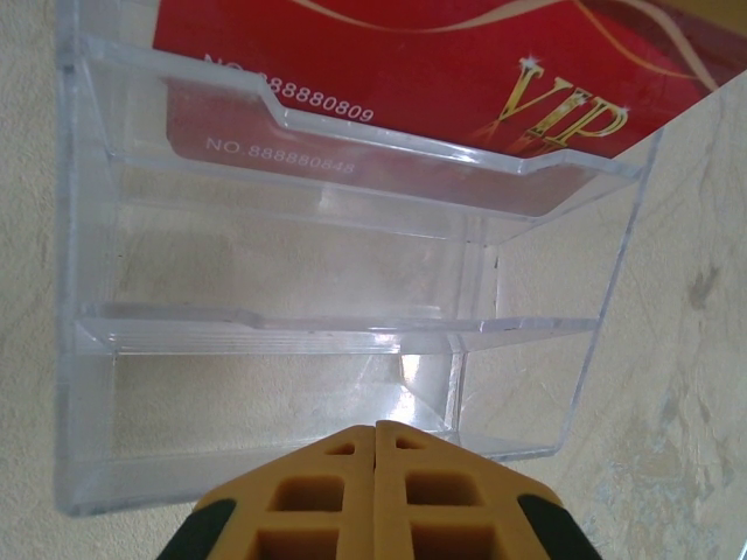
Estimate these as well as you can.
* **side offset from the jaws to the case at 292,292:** 2.2cm left
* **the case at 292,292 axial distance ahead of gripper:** 4.1cm
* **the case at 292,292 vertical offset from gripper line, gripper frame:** 1.3cm up
